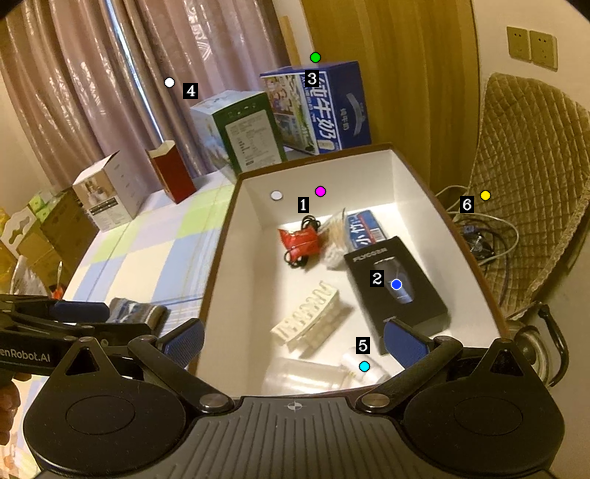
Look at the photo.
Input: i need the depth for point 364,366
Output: About 9.9 inches
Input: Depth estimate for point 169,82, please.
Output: About 45.2 inches
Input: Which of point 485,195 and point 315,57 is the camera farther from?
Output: Point 485,195
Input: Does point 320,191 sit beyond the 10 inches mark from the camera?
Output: Yep
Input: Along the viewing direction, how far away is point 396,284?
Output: About 11.2 inches
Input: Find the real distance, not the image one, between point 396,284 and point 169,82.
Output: About 58.9 inches
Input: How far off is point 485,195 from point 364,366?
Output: About 27.5 inches
